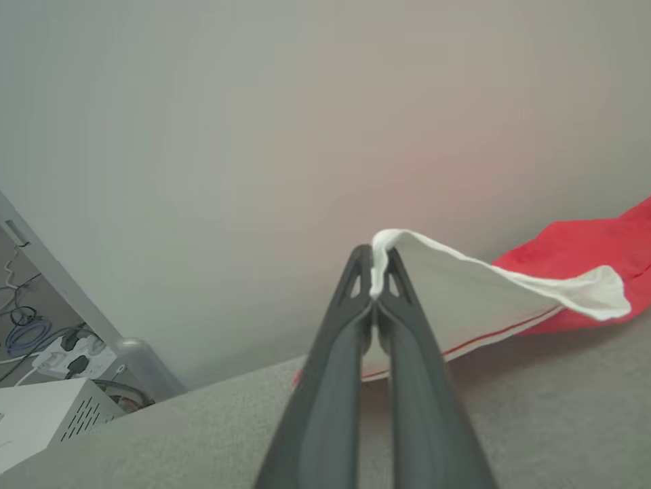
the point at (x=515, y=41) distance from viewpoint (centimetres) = 32
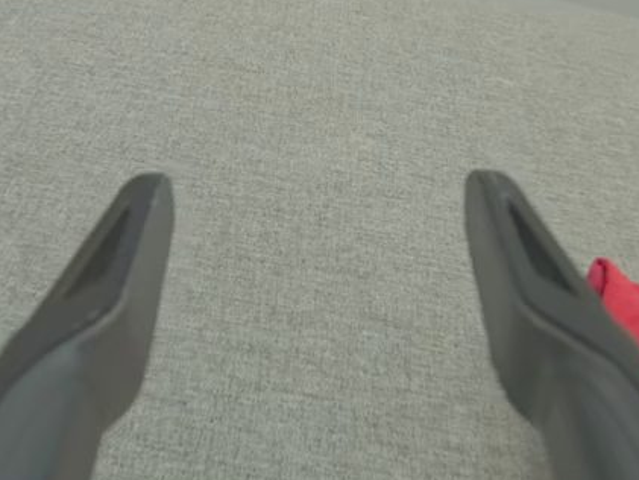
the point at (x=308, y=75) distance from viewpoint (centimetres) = 32
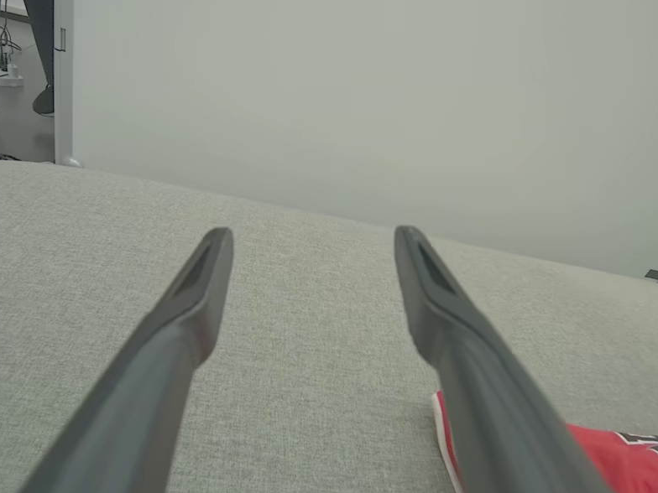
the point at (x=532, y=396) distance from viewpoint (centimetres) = 7
